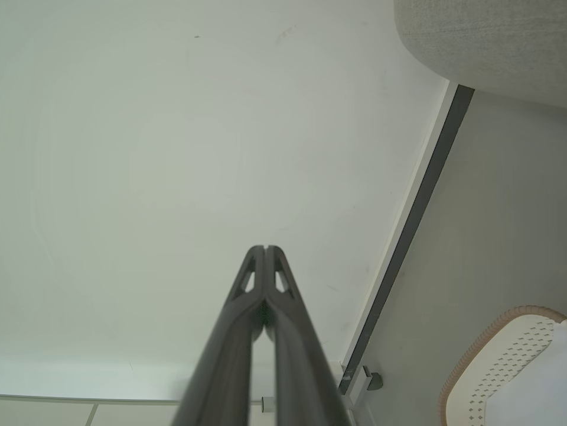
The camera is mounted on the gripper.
Question: Straight-line distance, the point at 439,283 to the point at 465,121? I need it in cm. A rough figure will do. Format: JSON
Answer: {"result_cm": 38}

Question: How far does the camera sit from the point at 369,53? I need it in cm. A rough figure will do. Format: JSON
Answer: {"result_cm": 61}

Question: Estimate the distance from the camera to the point at 13,283. I need it in cm. A rough figure will do. Format: JSON
Answer: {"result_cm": 75}

Question: I want to know how far the point at 92,253 is from the camera. I need it in cm. A rough figure will do. Format: JSON
Answer: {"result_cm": 74}

Question: Need depth of the point at 205,207 from the camera. I need it in cm. A rough figure will do. Format: JSON
Answer: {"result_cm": 72}

Question: Please report the distance between the lens and the point at 45,270. I need it in cm. A rough figure will do. Format: JSON
Answer: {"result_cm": 75}

